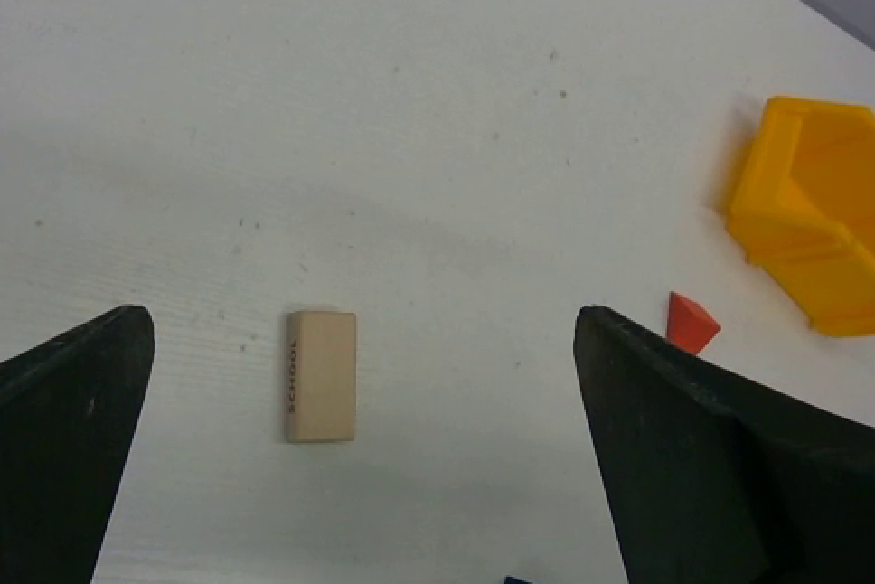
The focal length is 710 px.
If the pale tan block at (320, 339) and the red wedge block at (691, 329) swapped places, which way would the pale tan block at (320, 339) have to move across the image, left or right?
right
Reading the objects left to right like words in a sentence, does the pale tan block at (320, 339) come before or after the red wedge block at (691, 329)?
before
